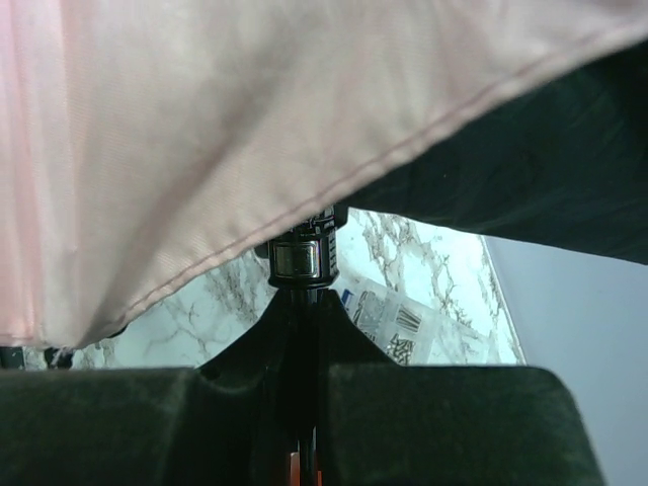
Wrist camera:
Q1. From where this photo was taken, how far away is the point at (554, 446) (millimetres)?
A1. 30 mm

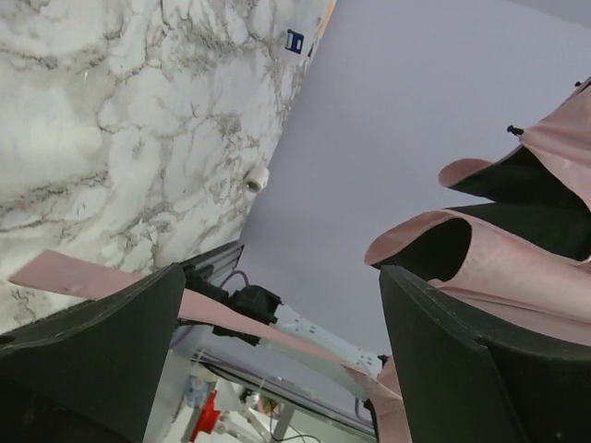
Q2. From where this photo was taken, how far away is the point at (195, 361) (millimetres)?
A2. 876 mm

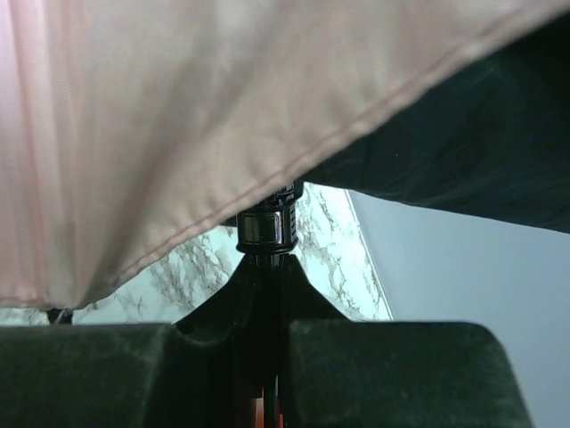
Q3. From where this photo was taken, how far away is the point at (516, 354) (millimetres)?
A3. 601 mm

